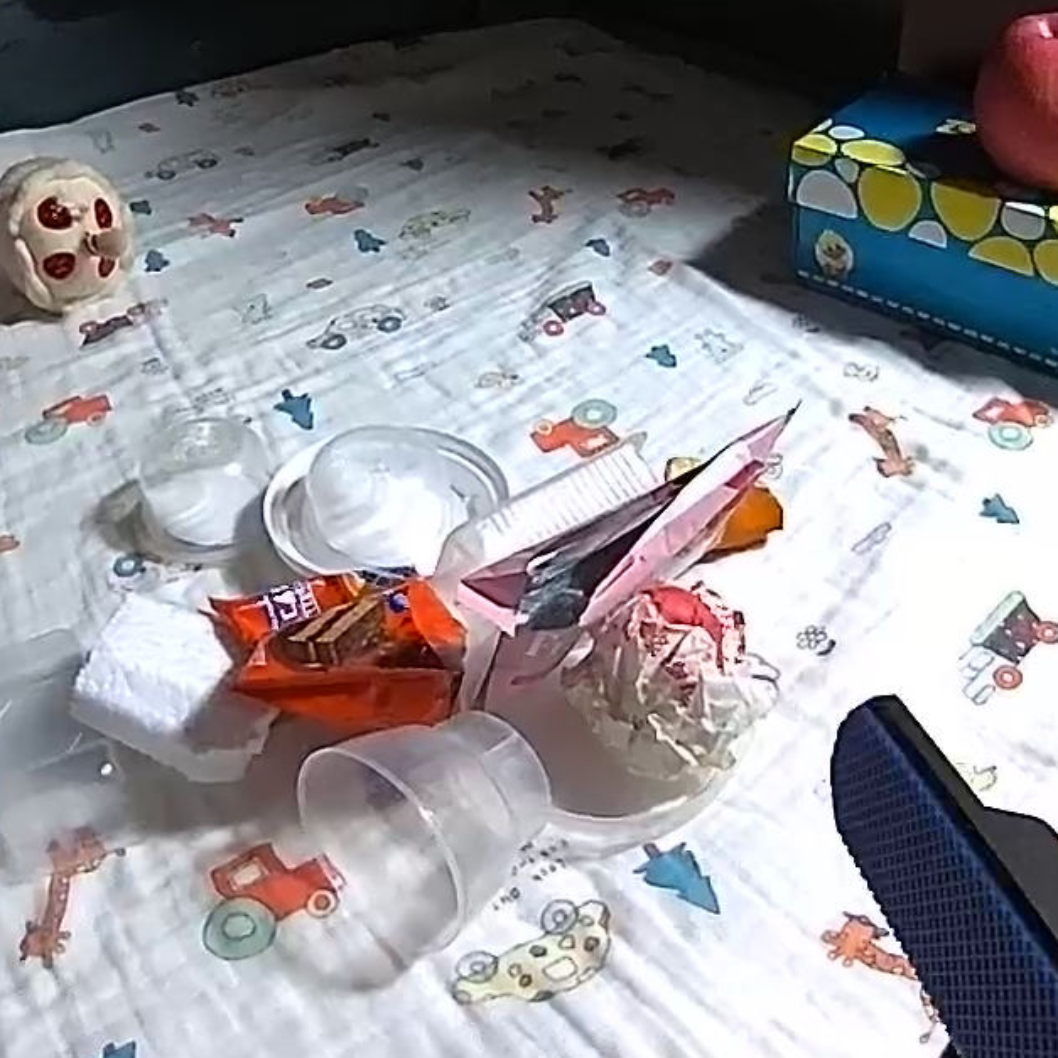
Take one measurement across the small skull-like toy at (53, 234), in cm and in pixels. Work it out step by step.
Physical size ~ 8.0 cm
Edge pixels: (11, 287), (102, 175)
Size in the image = sqrt((102 - 11)**2 + (287 - 175)**2) = 144 px
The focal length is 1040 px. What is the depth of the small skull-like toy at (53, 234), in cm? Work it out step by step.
Depth = focal length * physical size / size in the image = 1040 * 8.0 / 144 = 57.8 cm
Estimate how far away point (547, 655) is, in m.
0.28
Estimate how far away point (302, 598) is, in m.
0.34
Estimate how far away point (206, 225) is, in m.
0.65
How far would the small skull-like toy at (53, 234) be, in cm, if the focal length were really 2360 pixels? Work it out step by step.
Depth = focal length * physical size / size in the image = 2360 * 8.0 / 144 = 131.1 cm
